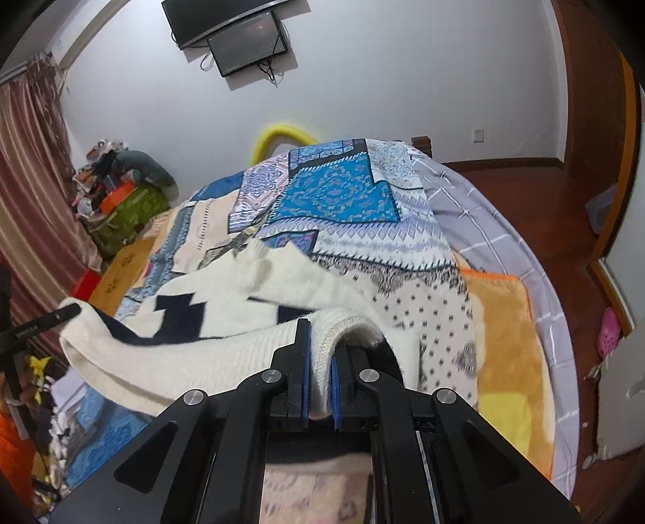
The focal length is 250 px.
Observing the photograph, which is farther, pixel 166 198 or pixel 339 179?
pixel 166 198

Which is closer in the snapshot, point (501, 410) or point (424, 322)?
point (501, 410)

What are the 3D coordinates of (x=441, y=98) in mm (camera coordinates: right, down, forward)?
(756, -1010, 1090)

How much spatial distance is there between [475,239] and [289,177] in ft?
1.642

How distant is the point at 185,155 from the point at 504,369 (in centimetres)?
187.3

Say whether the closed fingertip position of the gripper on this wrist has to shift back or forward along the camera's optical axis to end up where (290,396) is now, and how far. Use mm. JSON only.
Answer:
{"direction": "back", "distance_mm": 59}

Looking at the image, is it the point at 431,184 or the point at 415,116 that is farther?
the point at 415,116

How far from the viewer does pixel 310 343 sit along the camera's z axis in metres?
0.098

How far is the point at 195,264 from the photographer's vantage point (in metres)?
0.610

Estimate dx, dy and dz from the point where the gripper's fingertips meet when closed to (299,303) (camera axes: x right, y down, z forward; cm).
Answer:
(-2.0, 0.6, 17.0)

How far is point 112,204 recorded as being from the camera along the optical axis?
116.7 centimetres

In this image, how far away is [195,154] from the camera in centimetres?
141.8

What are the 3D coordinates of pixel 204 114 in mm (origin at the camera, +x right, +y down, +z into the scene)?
(-690, -956, 1225)

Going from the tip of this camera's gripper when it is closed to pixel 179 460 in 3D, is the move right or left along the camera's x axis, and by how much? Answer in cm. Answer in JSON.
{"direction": "left", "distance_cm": 3.4}

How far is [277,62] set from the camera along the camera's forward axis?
1012 millimetres

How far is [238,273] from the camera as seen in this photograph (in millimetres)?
329

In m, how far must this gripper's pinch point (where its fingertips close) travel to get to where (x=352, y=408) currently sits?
0.064

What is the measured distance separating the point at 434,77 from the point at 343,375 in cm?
161.1

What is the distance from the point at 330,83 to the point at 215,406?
149.9 cm

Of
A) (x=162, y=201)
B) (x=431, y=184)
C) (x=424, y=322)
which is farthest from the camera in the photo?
(x=162, y=201)

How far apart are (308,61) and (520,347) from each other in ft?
4.889

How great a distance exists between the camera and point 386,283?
330 mm

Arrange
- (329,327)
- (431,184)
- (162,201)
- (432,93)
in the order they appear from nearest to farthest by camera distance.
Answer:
(329,327) → (431,184) → (432,93) → (162,201)

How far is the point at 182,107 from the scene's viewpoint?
1.172 meters

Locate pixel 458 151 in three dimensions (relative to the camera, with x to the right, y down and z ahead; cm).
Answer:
(95.0, -77.5, 132.2)

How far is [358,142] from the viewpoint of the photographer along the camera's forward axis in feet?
2.082

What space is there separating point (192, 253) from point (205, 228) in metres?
0.089
